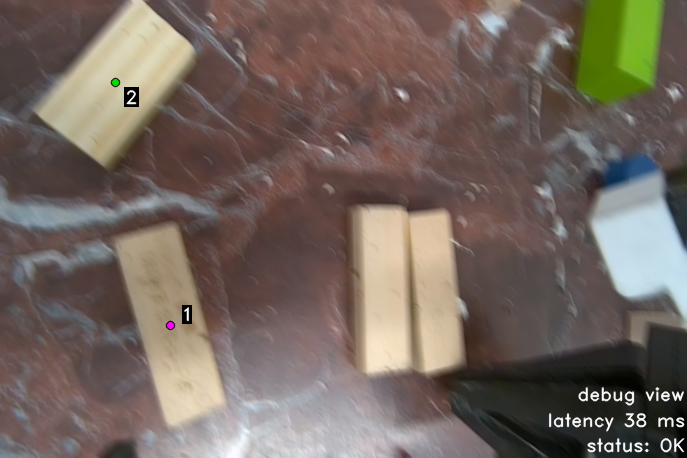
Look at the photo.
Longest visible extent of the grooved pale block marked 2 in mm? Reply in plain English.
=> Somewhere around 61 millimetres.
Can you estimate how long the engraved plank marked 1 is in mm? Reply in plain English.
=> About 76 millimetres.
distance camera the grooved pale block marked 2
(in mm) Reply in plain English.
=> I'd estimate 164 millimetres.
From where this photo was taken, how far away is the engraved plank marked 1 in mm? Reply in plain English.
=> I'd say 168 millimetres.
